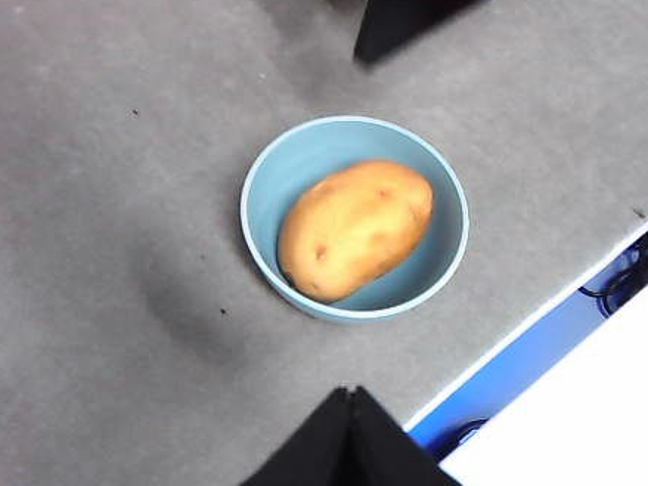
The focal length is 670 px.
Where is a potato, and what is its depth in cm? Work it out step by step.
Pixel: (356, 222)
Edges: (283, 269), (426, 181)
Size in the image = sqrt((426 - 283)^2 + (269 - 181)^2) = 168 px
Actual size: about 9.4 cm
Distance from the camera = focal length * actual size / size in the image = 670 * 9.4 / 168 = 37.5 cm
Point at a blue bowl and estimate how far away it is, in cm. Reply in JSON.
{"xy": [324, 146], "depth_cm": 38.8}
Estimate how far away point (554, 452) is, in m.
0.362
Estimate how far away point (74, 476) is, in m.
0.336
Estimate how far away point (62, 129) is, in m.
0.414
